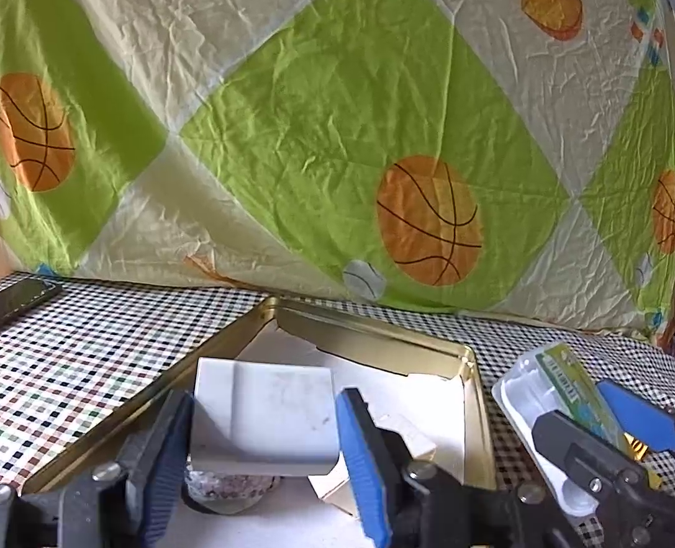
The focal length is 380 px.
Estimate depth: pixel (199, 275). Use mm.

458

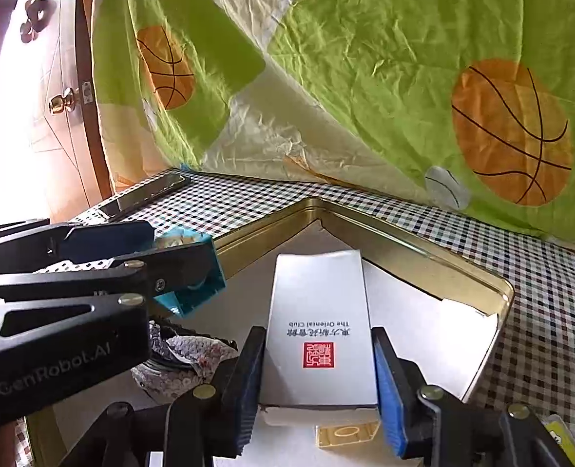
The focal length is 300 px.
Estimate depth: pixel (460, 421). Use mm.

55

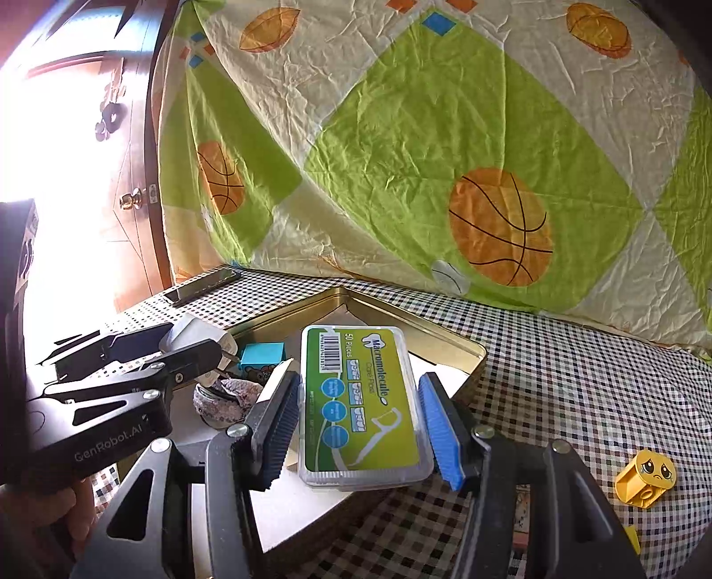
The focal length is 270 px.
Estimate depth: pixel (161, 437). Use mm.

77

